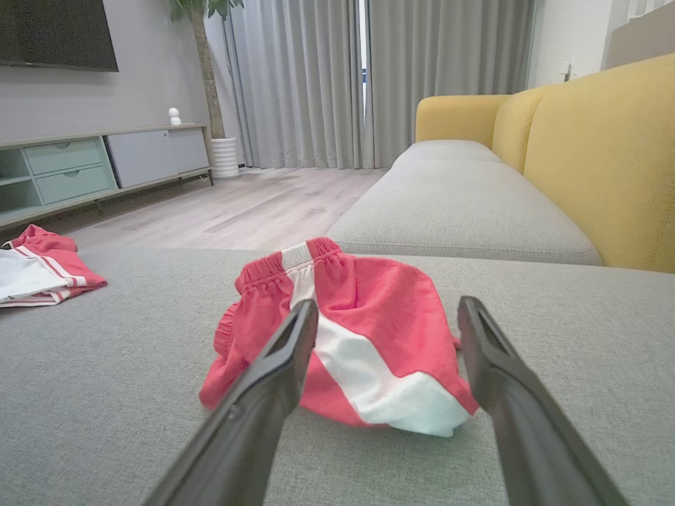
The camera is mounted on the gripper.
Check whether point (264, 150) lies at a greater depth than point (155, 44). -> Yes
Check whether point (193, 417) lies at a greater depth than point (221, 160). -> No
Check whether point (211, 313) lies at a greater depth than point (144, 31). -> No
